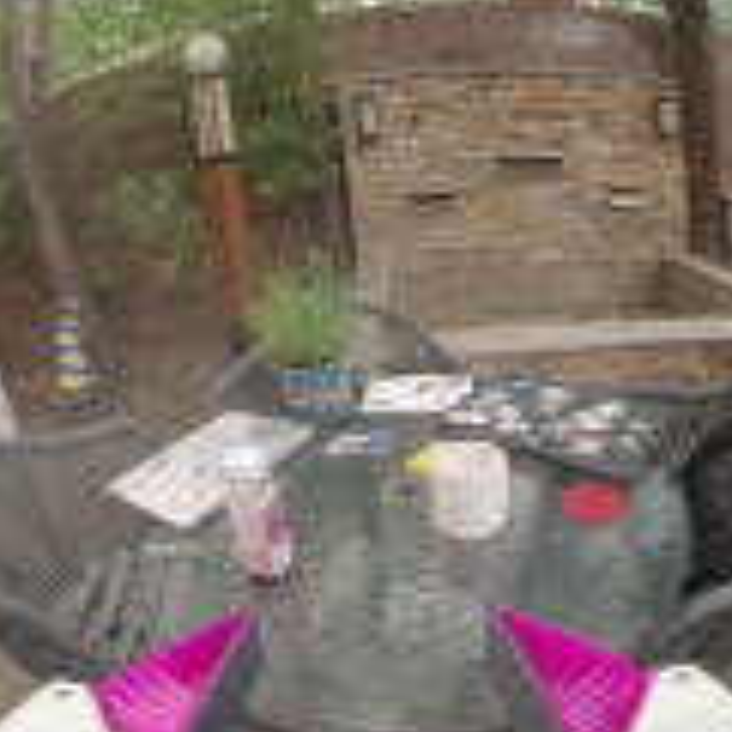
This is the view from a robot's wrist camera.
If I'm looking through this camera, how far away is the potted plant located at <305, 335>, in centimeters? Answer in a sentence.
In camera coordinates, the potted plant located at <305, 335> has a depth of 95 centimeters.
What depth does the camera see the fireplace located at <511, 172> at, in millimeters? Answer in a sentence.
The distance from the camera to the fireplace located at <511, 172> is 3274 millimeters.
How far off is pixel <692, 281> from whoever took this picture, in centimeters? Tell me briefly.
The depth of pixel <692, 281> is 302 centimeters.
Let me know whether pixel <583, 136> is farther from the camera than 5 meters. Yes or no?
no
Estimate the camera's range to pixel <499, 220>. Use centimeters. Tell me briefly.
The z-distance from the camera to pixel <499, 220> is 340 centimeters.
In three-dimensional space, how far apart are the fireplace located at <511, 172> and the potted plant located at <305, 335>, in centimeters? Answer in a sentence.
Measured in 3D, the distance from the fireplace located at <511, 172> to the potted plant located at <305, 335> is 284 centimeters.
